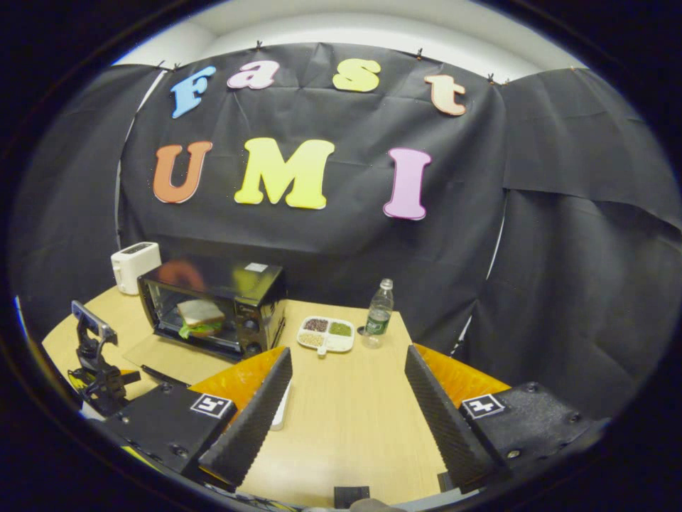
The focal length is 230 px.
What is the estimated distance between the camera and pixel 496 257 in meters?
0.817

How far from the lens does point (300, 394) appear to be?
41.0 cm

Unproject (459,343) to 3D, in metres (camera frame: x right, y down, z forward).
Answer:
(0.596, 0.492, 0.961)

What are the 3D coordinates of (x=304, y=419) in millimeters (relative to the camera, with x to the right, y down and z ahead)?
(-74, 365, 338)

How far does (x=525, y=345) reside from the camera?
0.551 metres

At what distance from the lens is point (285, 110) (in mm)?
730

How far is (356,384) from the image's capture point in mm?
462

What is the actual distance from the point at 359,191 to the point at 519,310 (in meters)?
0.788

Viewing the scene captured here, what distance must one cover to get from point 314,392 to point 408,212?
2.364ft

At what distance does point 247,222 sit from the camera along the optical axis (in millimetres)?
827

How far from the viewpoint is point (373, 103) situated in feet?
2.378

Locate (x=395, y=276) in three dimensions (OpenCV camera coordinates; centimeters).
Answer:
(21.2, 8.9, 87.5)

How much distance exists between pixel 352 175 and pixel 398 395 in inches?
31.40

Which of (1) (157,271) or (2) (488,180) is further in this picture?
(2) (488,180)

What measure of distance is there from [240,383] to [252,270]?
20.61 inches

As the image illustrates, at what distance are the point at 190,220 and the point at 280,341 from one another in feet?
2.250

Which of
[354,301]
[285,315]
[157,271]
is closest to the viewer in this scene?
[157,271]

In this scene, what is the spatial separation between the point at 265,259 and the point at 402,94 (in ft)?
3.186

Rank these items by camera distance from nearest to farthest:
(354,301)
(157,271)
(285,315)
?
(157,271) < (285,315) < (354,301)

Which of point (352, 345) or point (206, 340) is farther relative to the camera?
point (352, 345)

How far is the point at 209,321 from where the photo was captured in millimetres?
512

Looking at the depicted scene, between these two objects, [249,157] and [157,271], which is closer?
[157,271]

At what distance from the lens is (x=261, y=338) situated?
0.433m
